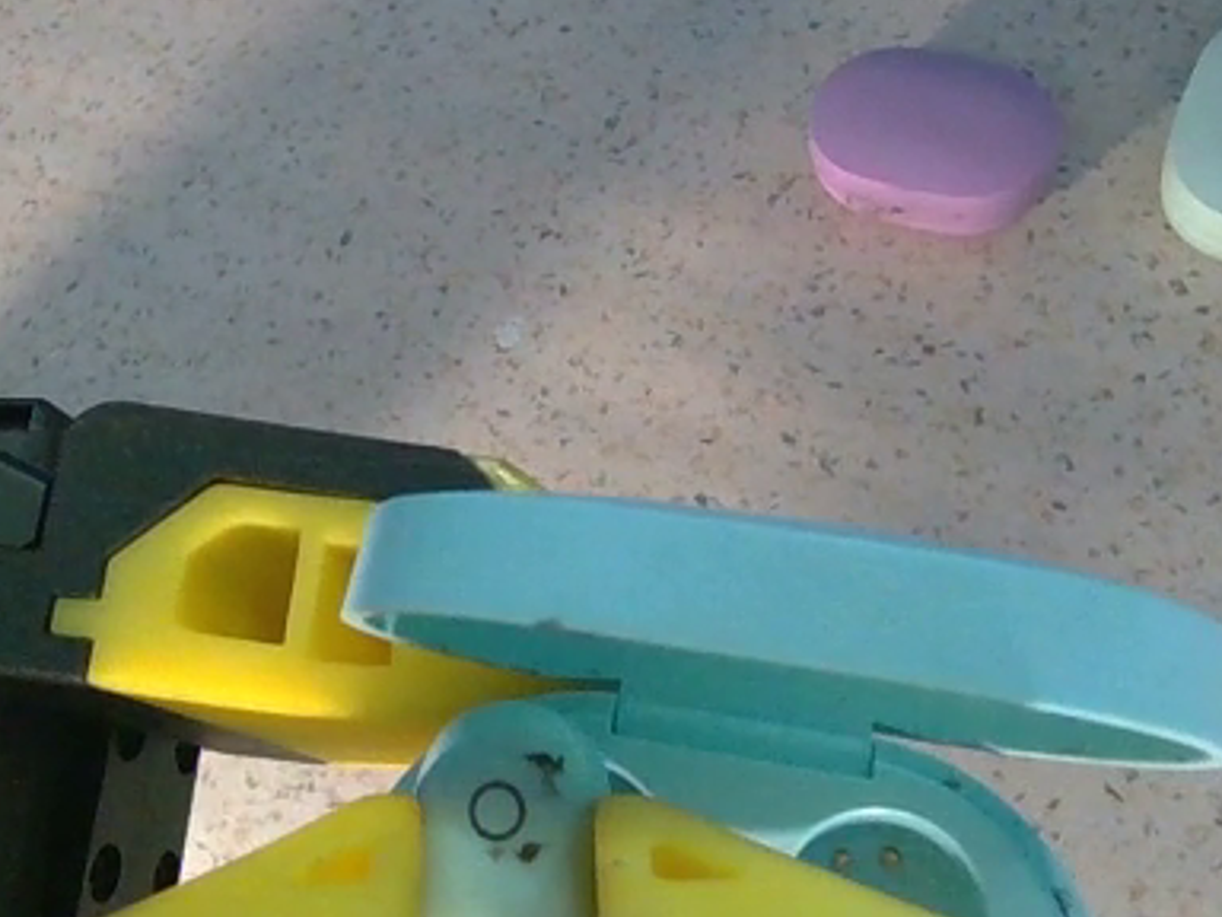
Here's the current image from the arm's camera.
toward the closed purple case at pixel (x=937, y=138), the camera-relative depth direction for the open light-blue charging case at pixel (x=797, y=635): farther
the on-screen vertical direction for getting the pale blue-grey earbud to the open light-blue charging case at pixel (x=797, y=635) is up
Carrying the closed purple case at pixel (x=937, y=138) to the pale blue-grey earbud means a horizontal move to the left in the frame.
